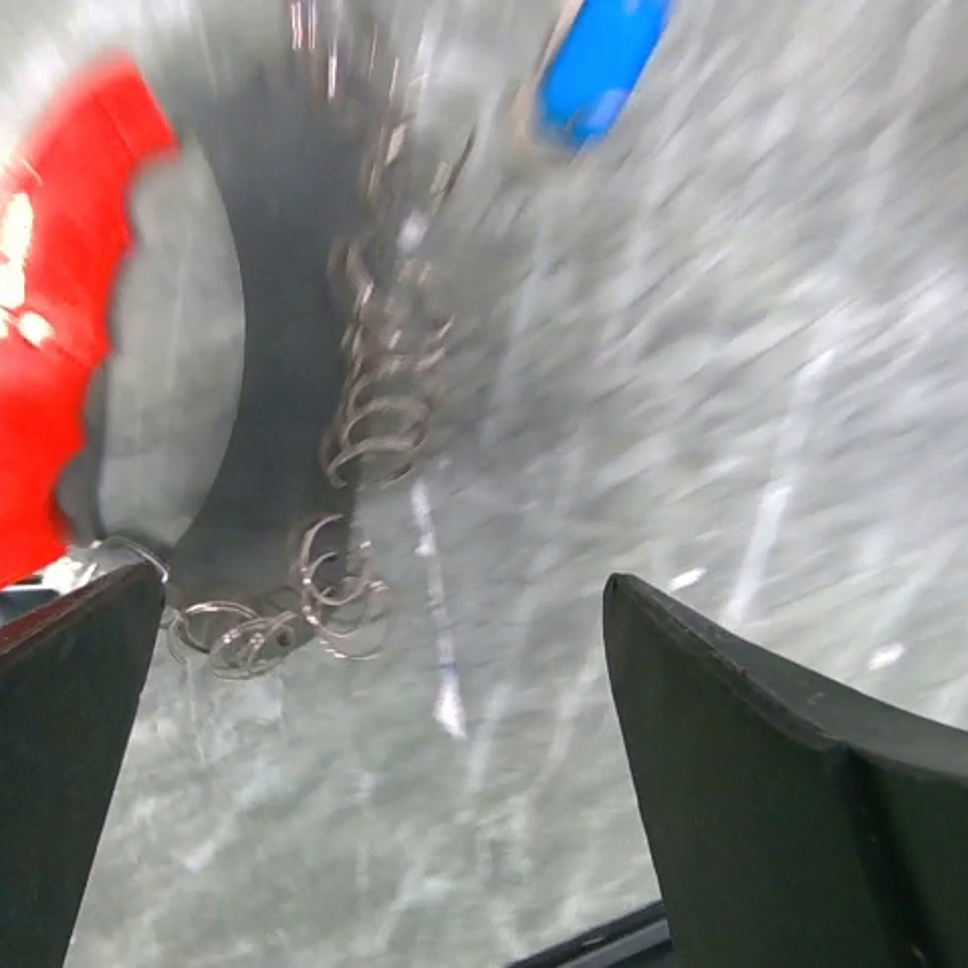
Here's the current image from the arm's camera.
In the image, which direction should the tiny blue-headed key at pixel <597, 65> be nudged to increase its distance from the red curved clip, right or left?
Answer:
right
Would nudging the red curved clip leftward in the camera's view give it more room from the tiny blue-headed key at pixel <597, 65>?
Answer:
yes
